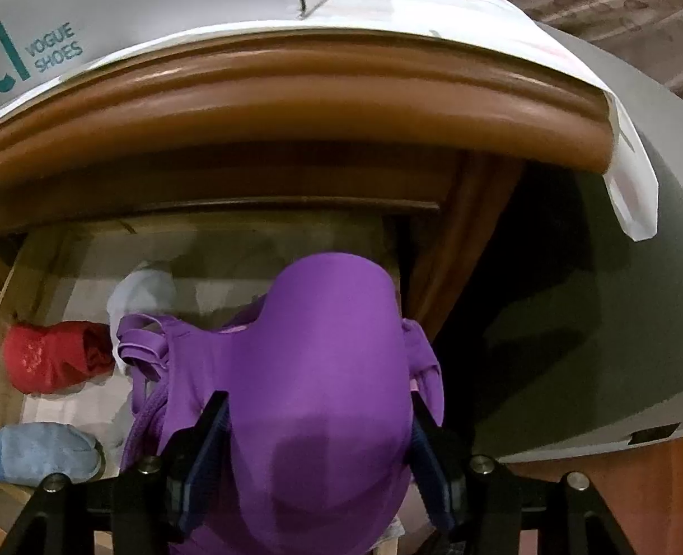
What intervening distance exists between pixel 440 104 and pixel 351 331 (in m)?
0.070

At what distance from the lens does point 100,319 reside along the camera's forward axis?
10.49 inches

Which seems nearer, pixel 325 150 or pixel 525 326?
pixel 325 150

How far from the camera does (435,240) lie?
167 mm

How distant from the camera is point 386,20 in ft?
0.240

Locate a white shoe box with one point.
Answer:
(41, 2)

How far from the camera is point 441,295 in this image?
0.657ft

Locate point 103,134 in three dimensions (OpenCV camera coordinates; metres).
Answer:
(-0.068, -0.044, 0.077)

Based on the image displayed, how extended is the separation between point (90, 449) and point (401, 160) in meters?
0.284

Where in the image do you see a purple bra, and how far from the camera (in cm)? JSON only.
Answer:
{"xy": [321, 338], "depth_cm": 10.1}

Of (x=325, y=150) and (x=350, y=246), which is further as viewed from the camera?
(x=350, y=246)

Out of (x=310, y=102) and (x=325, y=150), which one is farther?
(x=325, y=150)

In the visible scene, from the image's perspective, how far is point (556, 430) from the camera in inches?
8.08

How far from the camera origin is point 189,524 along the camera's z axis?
56mm

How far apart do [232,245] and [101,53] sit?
0.238 meters

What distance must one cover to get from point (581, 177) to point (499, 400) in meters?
0.230

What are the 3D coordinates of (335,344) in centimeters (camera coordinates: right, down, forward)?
(-0.2, 2.0, 10.1)

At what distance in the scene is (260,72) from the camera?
0.073 m

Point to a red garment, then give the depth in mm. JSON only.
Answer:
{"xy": [52, 358], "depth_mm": 199}

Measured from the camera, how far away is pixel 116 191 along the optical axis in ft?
0.451
